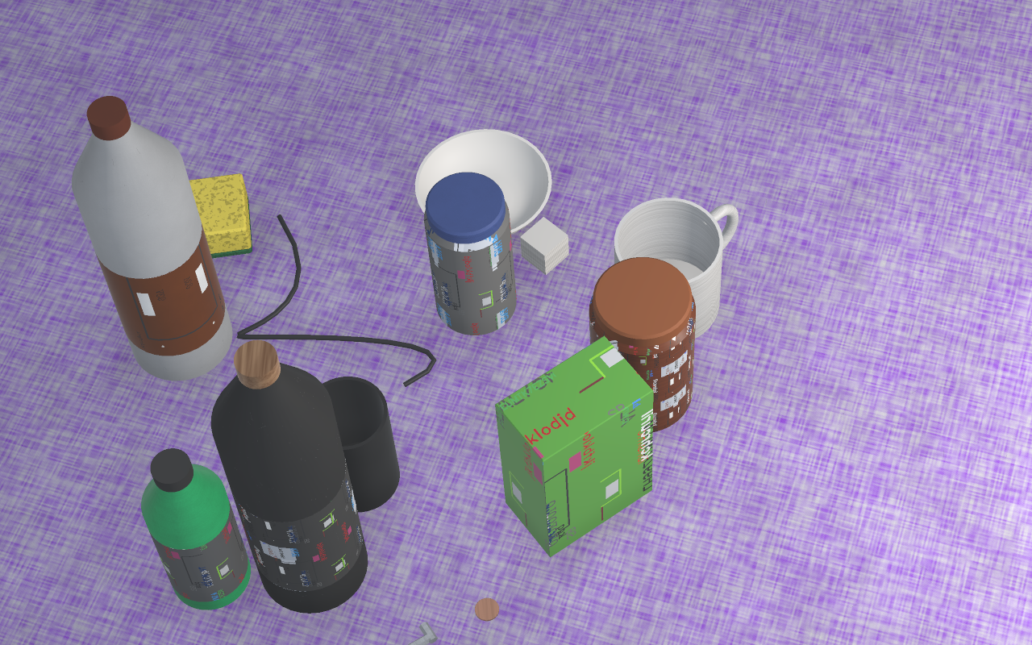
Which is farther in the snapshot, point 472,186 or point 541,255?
point 541,255

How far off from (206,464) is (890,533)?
0.56m

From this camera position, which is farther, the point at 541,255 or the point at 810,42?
the point at 810,42

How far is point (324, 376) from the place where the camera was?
179.4 cm

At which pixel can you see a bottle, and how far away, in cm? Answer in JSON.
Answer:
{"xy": [289, 481], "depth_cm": 149.5}

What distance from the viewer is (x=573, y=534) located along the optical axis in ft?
5.53

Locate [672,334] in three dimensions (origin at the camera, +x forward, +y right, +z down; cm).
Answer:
(163.5, 12.1, 1.0)

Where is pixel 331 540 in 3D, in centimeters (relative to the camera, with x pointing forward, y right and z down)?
(159.1, -14.0, 16.5)

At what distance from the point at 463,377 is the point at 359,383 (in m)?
0.14

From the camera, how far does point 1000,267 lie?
1822 millimetres

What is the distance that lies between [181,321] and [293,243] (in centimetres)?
17.3

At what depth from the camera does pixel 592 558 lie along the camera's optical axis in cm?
168.7

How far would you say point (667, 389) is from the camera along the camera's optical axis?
169.2cm

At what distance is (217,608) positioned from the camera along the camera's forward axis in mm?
1678

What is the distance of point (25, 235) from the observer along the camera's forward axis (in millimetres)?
1892

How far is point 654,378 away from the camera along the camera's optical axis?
1.67m

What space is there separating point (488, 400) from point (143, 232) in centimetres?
33.3

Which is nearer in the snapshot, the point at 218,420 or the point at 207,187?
the point at 218,420
